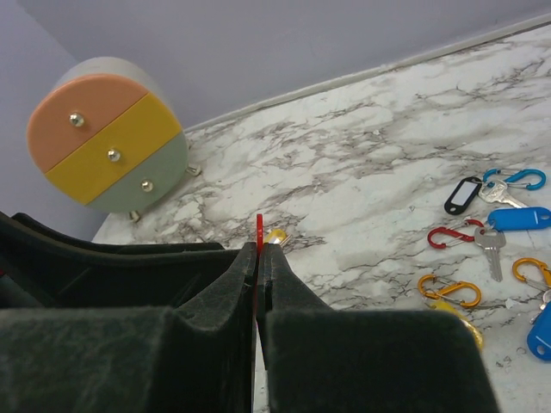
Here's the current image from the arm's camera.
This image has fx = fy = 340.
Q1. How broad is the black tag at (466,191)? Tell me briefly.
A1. Close to 2 cm.

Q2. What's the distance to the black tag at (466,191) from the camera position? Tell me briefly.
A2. About 35 cm from the camera.

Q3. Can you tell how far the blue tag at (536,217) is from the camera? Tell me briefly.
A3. 30 cm from the camera.

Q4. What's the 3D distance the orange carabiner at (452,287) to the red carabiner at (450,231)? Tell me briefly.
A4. That's roughly 6 cm.

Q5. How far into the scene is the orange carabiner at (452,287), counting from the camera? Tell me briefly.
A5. Roughly 30 cm.

